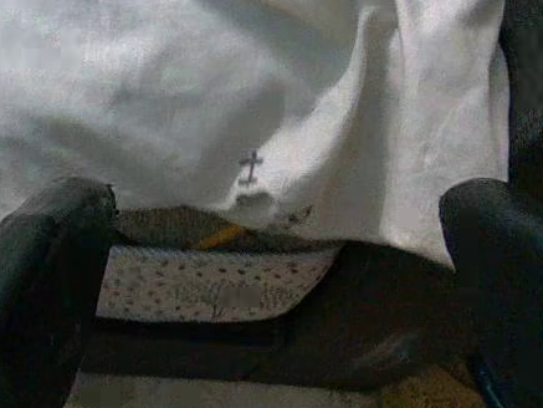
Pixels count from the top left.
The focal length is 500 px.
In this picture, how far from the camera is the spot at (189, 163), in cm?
About 25.3 centimetres.
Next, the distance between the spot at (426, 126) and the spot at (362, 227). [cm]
7.1 centimetres or so.
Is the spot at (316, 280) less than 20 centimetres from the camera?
no
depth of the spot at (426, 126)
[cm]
It's roughly 22.6 centimetres from the lens.
